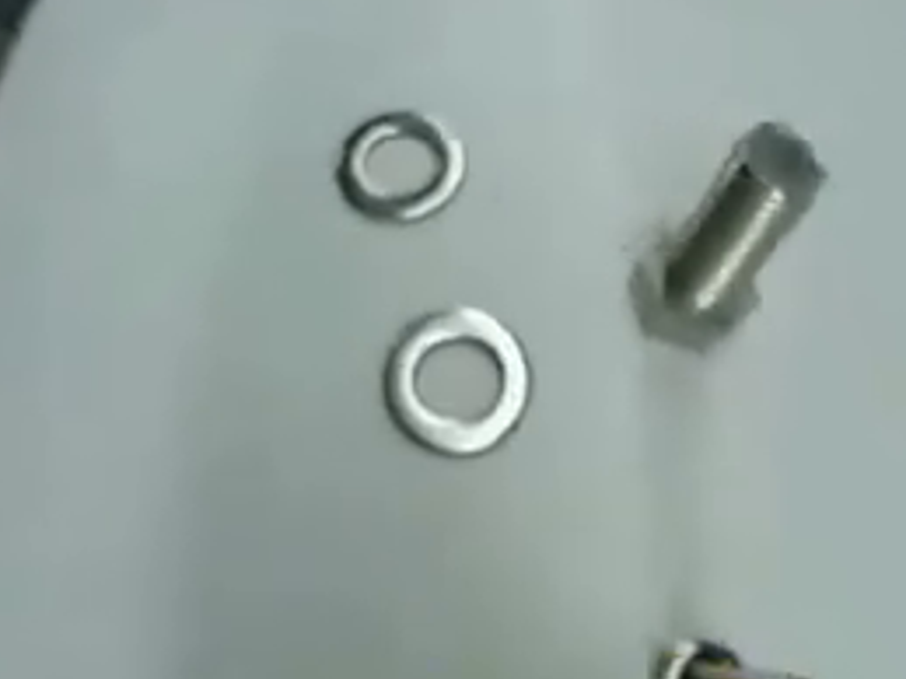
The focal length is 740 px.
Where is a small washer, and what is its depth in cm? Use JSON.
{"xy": [463, 435], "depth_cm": 17.5}
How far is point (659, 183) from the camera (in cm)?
20.3
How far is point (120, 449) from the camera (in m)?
0.17
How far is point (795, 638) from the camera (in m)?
0.17
